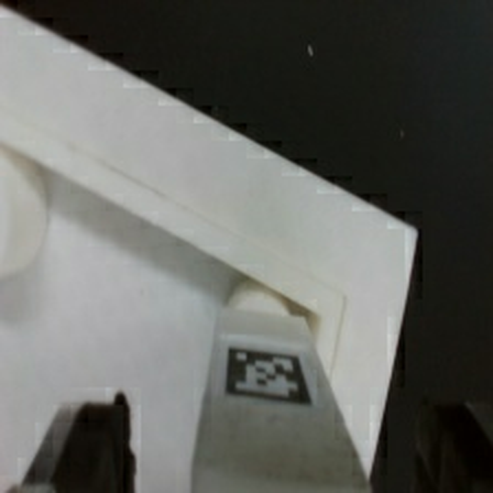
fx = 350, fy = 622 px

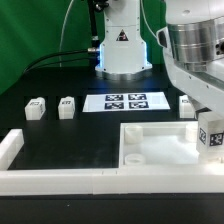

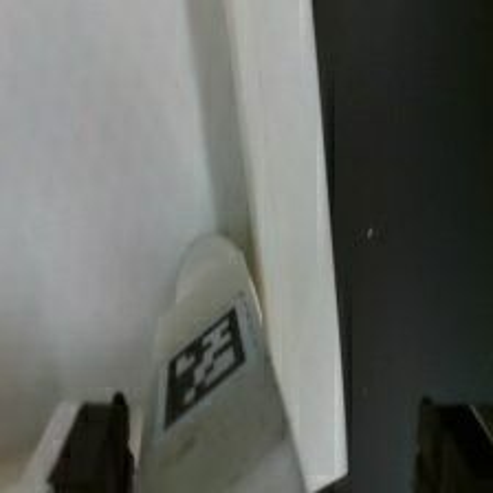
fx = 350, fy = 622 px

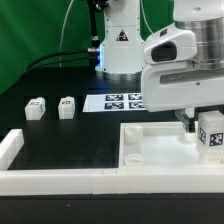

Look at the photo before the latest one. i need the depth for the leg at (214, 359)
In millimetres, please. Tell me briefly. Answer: Looks like 85 millimetres.
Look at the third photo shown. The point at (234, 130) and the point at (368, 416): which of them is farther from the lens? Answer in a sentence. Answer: The point at (368, 416) sits farther back.
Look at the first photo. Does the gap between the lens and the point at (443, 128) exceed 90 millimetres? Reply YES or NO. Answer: YES
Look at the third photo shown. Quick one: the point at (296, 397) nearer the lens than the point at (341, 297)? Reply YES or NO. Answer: YES
